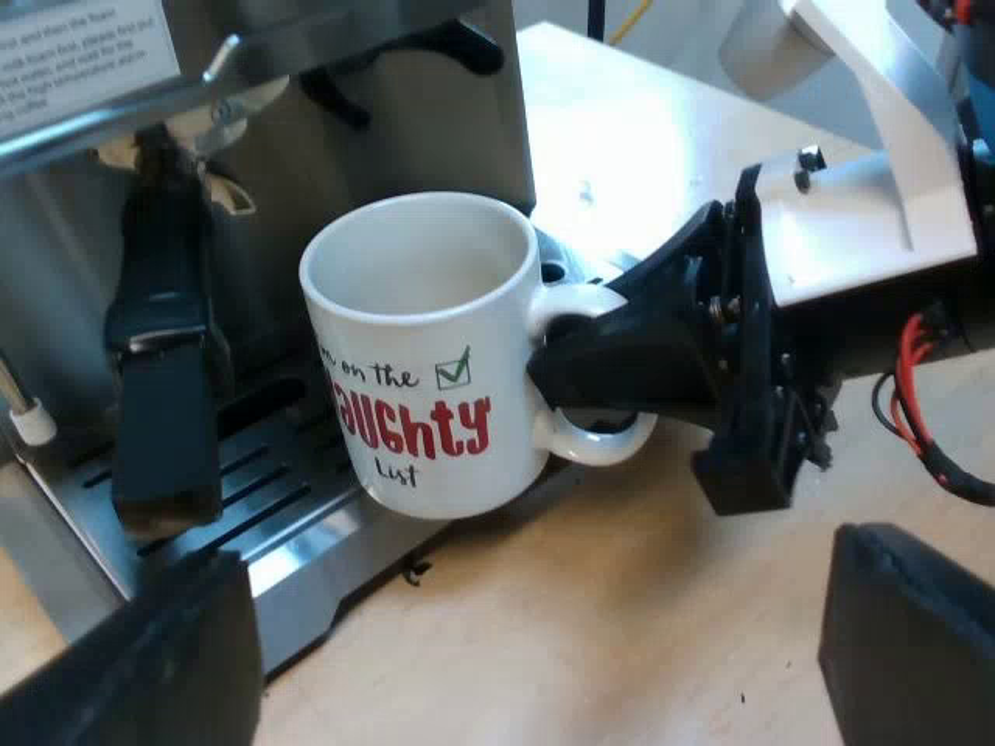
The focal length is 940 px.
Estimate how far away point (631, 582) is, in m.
0.411
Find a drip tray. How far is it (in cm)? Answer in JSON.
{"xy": [288, 538], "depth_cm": 36.1}
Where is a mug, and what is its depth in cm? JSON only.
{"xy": [412, 358], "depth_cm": 29.6}
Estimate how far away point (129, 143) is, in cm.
28.4
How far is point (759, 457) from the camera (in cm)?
22.4
